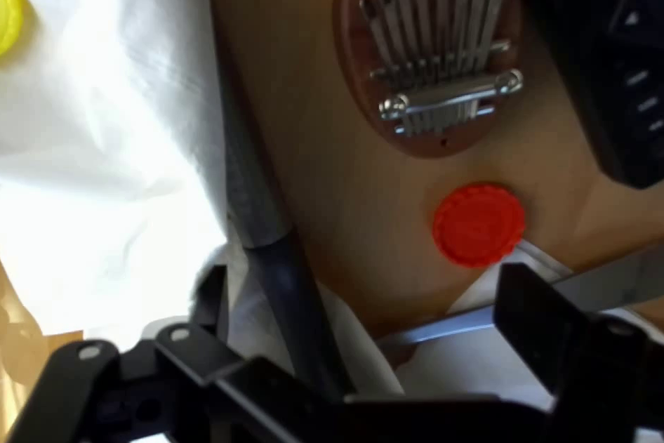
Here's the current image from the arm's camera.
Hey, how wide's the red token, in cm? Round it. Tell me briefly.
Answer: The width of the red token is 3 cm.
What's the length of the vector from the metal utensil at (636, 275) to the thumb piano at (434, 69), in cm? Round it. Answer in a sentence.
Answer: As the crow flies, the metal utensil to the thumb piano is 12 cm.
